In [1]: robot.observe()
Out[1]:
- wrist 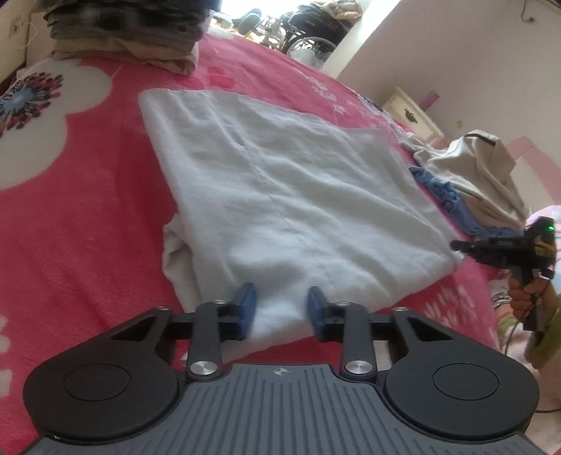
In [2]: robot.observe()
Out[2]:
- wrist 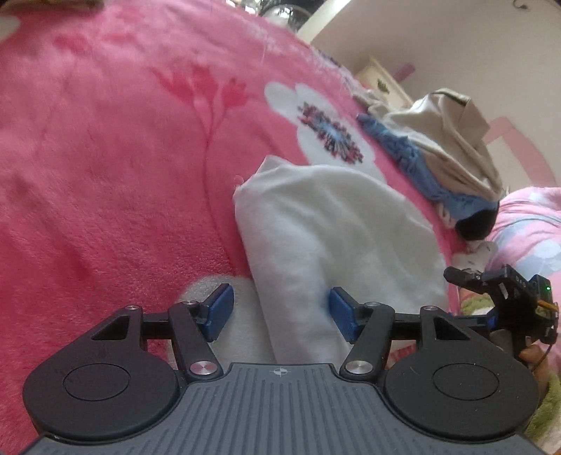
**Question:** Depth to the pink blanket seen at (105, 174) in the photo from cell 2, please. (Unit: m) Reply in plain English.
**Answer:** Approximately 0.136 metres.

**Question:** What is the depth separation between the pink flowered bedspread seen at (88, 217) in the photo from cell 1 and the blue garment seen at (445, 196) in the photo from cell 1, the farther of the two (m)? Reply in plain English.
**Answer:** Close to 0.442 metres.

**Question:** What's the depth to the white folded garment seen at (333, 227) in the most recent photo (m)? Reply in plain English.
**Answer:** 0.170 metres, roughly.

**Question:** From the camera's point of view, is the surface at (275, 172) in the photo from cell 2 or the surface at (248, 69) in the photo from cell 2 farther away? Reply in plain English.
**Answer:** The surface at (248, 69) in the photo from cell 2, by depth.

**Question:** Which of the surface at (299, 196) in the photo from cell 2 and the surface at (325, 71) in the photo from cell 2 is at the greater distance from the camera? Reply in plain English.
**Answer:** I think the surface at (325, 71) in the photo from cell 2.

